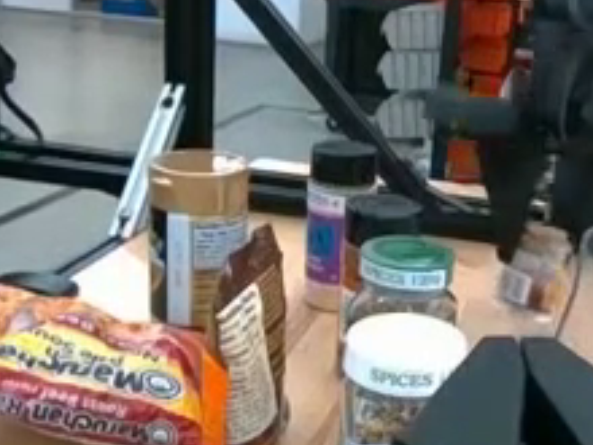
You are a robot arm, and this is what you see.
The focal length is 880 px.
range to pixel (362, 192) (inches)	23
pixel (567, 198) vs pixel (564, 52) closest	pixel (564, 52)
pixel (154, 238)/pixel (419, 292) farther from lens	pixel (154, 238)
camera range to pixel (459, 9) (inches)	107
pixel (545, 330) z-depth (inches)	23
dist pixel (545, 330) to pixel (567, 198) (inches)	4
